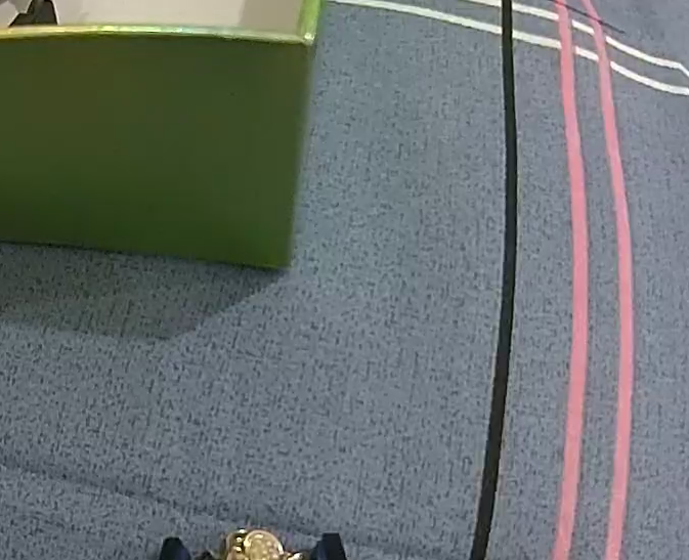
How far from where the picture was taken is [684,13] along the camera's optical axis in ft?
0.75

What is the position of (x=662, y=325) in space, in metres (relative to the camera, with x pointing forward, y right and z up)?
(0.159, 0.088, -0.009)

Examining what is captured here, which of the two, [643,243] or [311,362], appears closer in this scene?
[311,362]

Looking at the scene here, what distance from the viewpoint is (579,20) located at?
20.9cm

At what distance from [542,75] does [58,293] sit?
15.8cm

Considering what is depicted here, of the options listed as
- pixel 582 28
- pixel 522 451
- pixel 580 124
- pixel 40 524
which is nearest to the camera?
pixel 40 524

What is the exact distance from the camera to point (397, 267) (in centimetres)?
15.4

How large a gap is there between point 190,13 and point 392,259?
10.2 centimetres

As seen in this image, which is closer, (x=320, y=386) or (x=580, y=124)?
(x=320, y=386)

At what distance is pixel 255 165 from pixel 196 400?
55 mm

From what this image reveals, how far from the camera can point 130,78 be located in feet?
0.29

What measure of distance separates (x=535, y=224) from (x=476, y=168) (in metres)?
0.02

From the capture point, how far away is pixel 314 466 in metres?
0.13

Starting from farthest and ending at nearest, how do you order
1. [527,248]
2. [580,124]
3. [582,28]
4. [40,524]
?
[582,28] > [580,124] > [527,248] > [40,524]

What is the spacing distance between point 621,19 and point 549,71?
0.190 feet

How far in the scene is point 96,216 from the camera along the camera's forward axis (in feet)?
0.42

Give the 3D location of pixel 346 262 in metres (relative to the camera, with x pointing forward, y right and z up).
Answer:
(0.153, 0.001, 0.004)

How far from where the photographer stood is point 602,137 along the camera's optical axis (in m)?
0.18

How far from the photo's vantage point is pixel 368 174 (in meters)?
0.17

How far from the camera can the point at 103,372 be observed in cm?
13.3

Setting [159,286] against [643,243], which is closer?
[159,286]

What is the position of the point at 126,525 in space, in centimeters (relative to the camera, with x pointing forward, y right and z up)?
(11.9, -4.5, -5.1)
